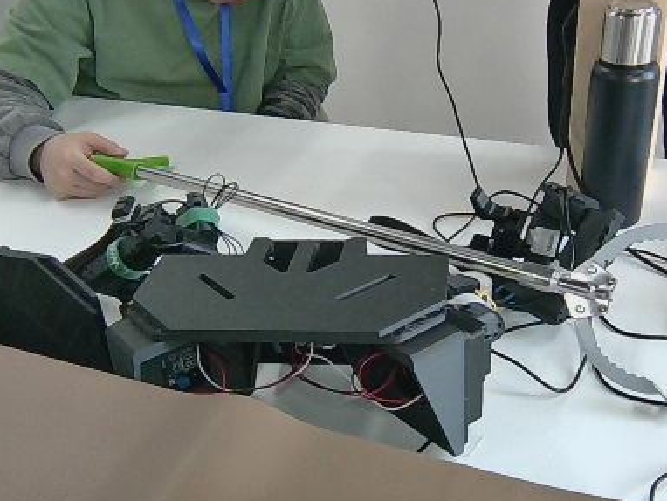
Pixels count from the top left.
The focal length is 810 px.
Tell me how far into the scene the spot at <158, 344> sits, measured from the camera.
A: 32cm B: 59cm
B
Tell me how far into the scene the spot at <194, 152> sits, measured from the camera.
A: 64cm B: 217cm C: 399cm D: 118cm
D
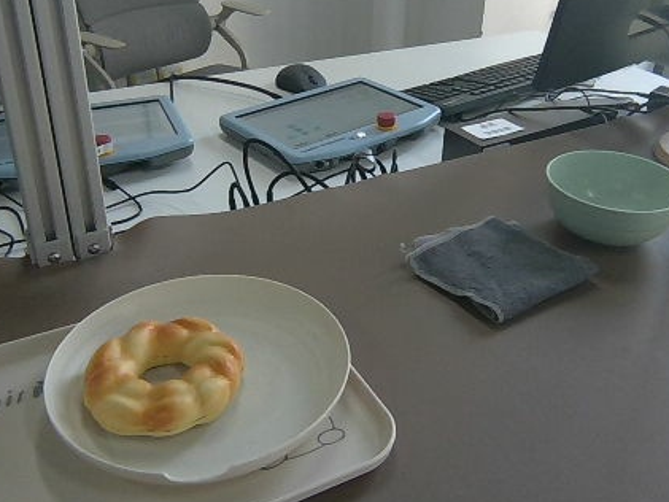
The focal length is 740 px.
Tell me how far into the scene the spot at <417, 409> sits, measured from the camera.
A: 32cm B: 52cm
B
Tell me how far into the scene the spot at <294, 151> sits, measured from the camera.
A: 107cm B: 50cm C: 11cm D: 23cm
A
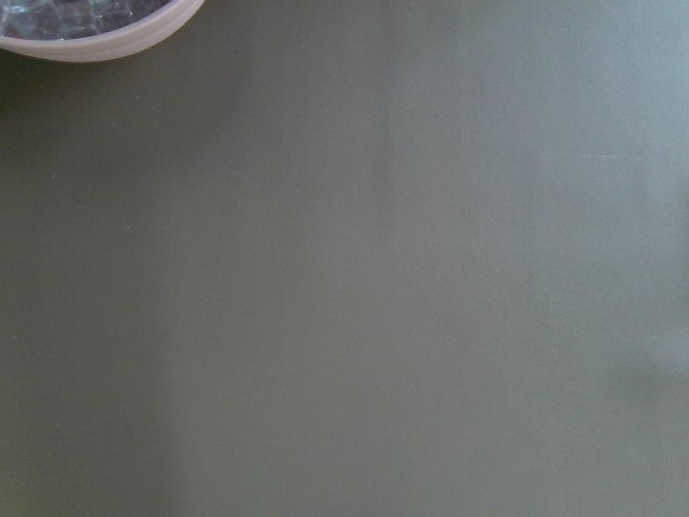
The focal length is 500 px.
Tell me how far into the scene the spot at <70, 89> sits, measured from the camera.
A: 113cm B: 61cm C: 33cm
C
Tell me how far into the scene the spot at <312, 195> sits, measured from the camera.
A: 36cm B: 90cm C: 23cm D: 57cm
A
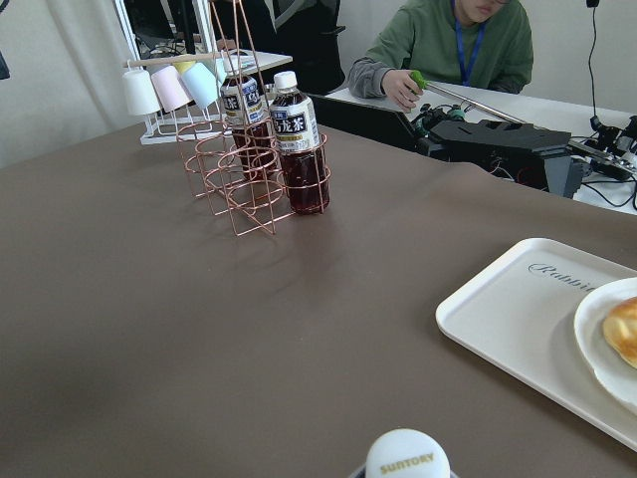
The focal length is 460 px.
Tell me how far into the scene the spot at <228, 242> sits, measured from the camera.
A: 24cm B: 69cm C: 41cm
B
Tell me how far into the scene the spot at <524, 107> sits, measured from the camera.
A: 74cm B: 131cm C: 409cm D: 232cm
B
